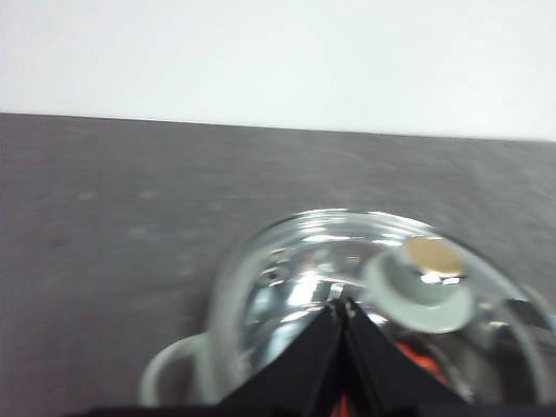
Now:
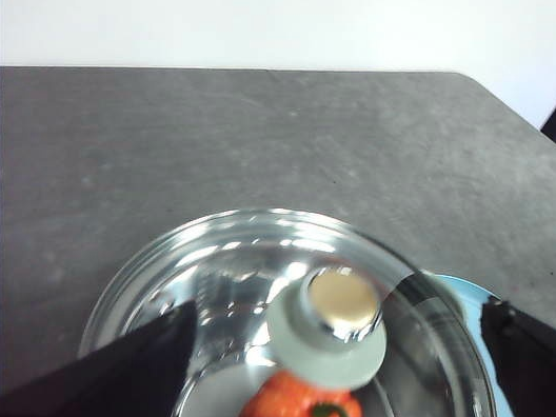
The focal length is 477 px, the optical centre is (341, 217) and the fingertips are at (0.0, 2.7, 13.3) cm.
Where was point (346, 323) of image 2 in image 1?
[435, 272]
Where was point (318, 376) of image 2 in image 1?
[408, 317]
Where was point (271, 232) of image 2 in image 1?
[369, 231]
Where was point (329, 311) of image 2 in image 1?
[421, 264]
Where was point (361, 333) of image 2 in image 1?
[447, 280]
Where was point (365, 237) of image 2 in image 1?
[454, 241]
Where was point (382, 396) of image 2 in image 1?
[454, 376]
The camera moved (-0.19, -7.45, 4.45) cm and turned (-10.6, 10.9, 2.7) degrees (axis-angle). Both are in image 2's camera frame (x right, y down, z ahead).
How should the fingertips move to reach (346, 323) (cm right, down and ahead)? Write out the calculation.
Match in image 1: (435, 272)
Lens distortion: small
Corrected for the turn = (435, 272) rotated by (10.6, -10.9, -2.7) degrees = (343, 181)
Parallax in y = 181 - 323 = -142 px
Pixels from centre = 181 - 217 = -36 px
Depth = (focal length * move down - pixels from centre * move ahead) / parallax = (477 * (-7.45) - (-36) * 4.45) / (-142) = (-3553.65 - (-160.2)) / (-142) = -3393.45 / (-142) = 23.9 cm
Right of the camera = (x - centre x) * depth / focal length = (346 - 341) * 23.9 / 477 = 0.3 cm
Down from the camera = (y - centre y) * depth / focal length = (323 - 217) * 23.9 / 477 = 5.3 cm
From the fingertips = (right, down, depth) - fingertips = (0.3, 5.3, 23.9) - (0.0, 2.7, 13.3) = (0.3, 2.6, 10.6) cm
Between the fingers? no
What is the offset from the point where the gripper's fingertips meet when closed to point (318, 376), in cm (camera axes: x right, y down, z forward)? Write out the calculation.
Match in image 1: (408, 317)
Lens distortion: small
Corrected for the turn = (408, 317) rotated by (10.6, -10.9, -2.7) degrees = (319, 226)
Parallax in y = 226 - 376 = -150 px
Pixels from centre = 226 - 217 = 9 px
Depth = (focal length * move down - pixels from centre * move ahead) / parallax = (477 * (-7.45) - 9 * 4.45) / (-150) = (-3553.65 - 40.05) / (-150) = -3593.7 / (-150) = 24.0 cm
Right of the camera = (x - centre x) * depth / focal length = (318 - 341) * 24.0 / 477 = -1.2 cm
Down from the camera = (y - centre y) * depth / focal length = (376 - 217) * 24.0 / 477 = 8.0 cm
From the fingertips = (right, down, depth) - fingertips = (-1.2, 8.0, 24.0) - (0.0, 2.7, 13.3) = (-1.2, 5.3, 10.7) cm
Between the fingers? no
